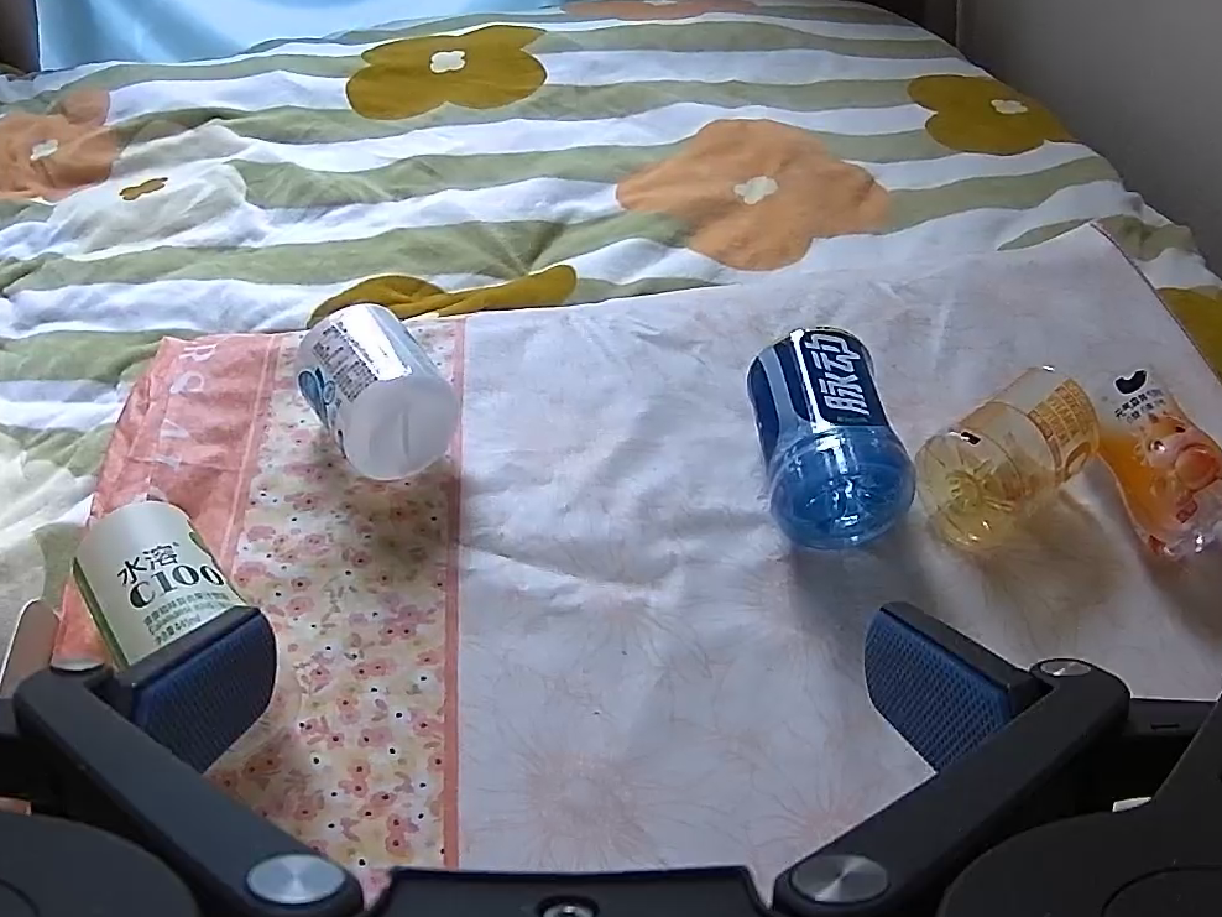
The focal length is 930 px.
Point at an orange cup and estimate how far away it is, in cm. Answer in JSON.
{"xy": [1170, 474], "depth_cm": 36.4}
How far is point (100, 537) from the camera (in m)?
0.355
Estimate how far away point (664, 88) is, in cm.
112.0
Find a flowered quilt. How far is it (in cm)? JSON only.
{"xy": [391, 165], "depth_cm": 102.8}
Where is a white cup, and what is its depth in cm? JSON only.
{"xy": [379, 394], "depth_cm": 42.1}
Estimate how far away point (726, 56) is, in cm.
118.4
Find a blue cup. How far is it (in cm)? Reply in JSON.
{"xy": [830, 443], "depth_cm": 38.0}
